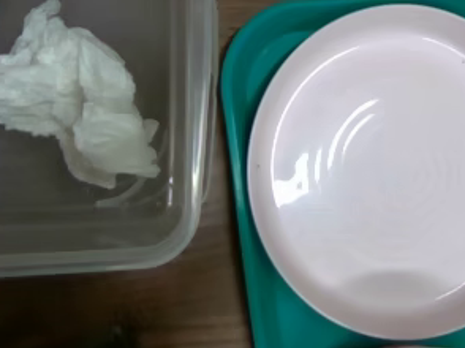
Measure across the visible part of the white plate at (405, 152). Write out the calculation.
Actual size ≈ 18.6 cm
Edge pixels: (403, 5), (403, 339)
Apparent size = 339 - 5 = 334 px
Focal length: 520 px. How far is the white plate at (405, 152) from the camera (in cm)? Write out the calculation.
Distance = focal length × actual size / apparent size = 520 × 18.6 / 334 = 29.0 cm
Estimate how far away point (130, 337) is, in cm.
27.1
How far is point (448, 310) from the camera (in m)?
0.297
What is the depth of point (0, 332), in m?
0.256
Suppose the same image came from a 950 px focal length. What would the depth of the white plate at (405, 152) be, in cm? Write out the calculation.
Distance = focal length × actual size / apparent size = 950 × 18.6 / 334 = 52.9 cm
